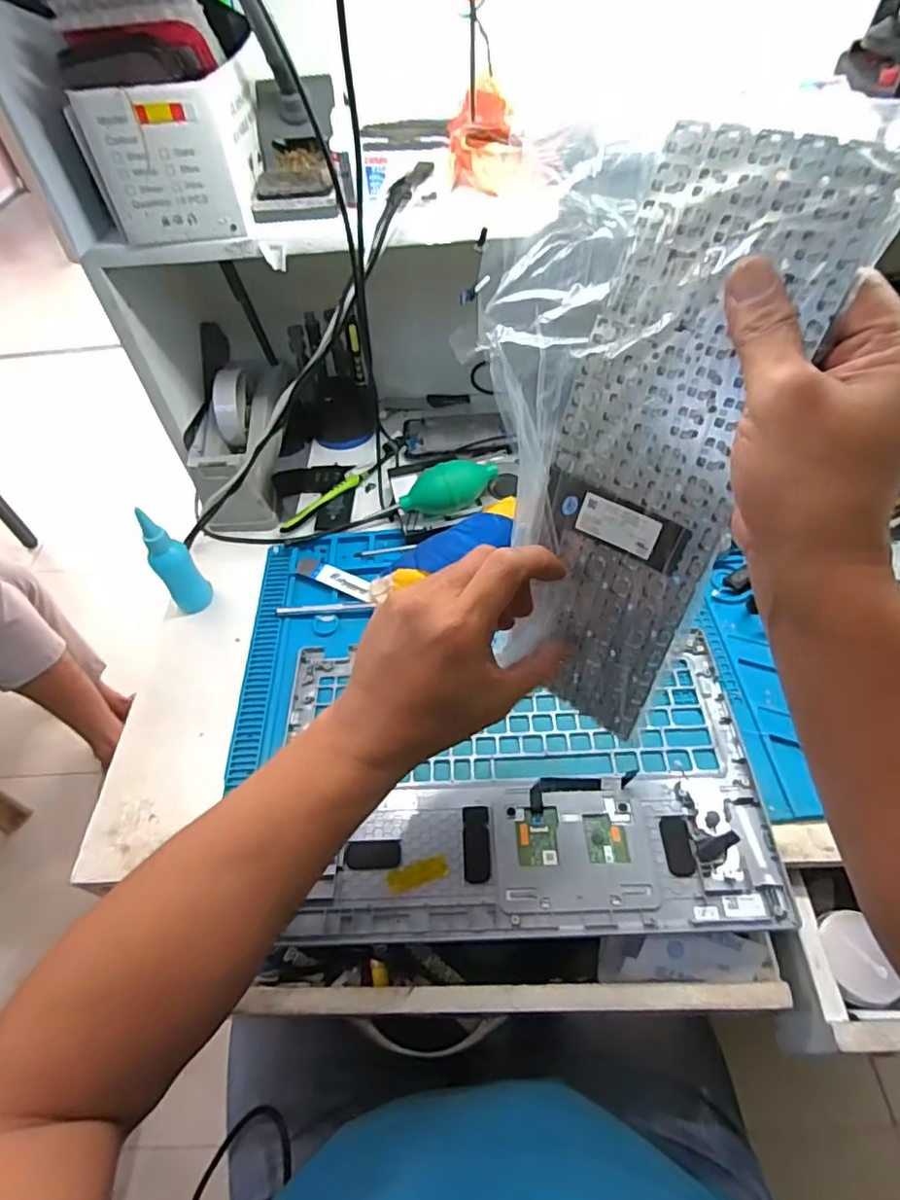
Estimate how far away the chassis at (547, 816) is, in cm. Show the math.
Endpoints: (292, 921), (791, 905)
Real size ≈ 39.0 cm
Size in the image = √((791 - 292)² + (921 - 905)²) = 499 px
Focal length ≈ 590 px
Depth = focal length × real size / size in the image = 590 × 39.0 / 499 = 46.1 cm
